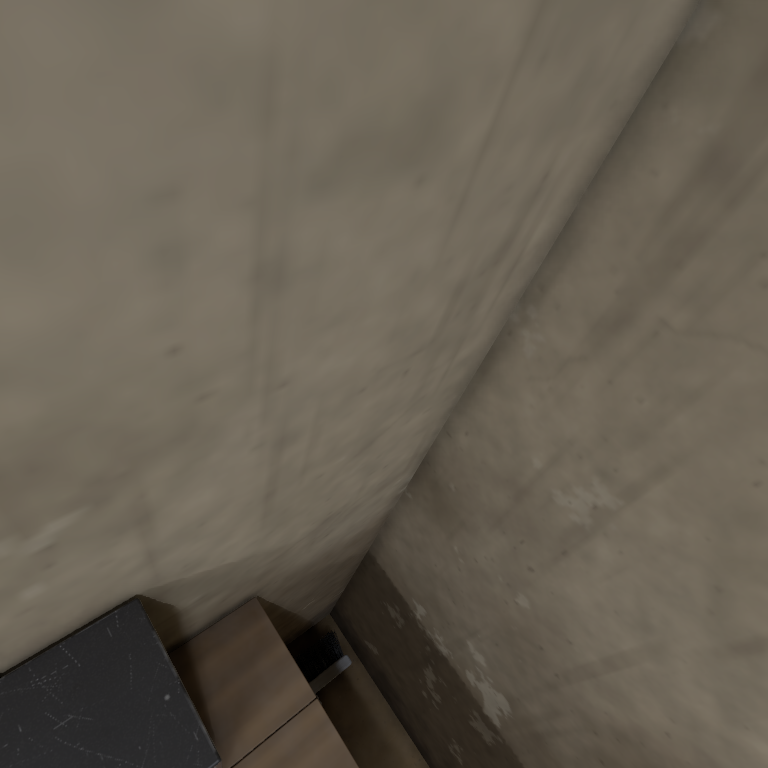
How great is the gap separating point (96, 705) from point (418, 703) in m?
1.042

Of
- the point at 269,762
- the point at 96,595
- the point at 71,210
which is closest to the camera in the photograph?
the point at 71,210

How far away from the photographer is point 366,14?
0.211 metres

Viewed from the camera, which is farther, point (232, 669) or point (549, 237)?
point (232, 669)

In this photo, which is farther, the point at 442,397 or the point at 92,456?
the point at 442,397

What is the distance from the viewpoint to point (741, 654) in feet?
1.741

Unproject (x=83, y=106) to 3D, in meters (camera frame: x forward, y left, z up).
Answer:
(0.173, 0.095, 0.088)

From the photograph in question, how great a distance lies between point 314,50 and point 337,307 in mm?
168

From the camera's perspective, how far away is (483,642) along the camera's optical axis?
93.4 centimetres

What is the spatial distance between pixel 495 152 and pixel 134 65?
0.225m

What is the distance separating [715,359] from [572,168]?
190mm

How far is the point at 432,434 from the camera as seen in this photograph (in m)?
0.770

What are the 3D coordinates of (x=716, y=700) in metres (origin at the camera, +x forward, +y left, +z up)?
(0.579, -0.352, -0.335)

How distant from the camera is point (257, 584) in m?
0.788

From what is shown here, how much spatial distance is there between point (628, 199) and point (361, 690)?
148.5 cm

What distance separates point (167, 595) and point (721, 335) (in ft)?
1.892

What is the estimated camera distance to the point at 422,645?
115.0 centimetres

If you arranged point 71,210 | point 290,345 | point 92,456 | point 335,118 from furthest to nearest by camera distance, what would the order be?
point 290,345, point 92,456, point 335,118, point 71,210

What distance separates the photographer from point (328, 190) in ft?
0.888

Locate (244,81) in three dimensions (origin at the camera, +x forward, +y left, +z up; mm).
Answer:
(200, 51, 111)

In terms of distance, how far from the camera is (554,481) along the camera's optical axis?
640 mm

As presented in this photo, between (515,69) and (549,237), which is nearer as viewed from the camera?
(515,69)

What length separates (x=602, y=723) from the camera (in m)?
0.756
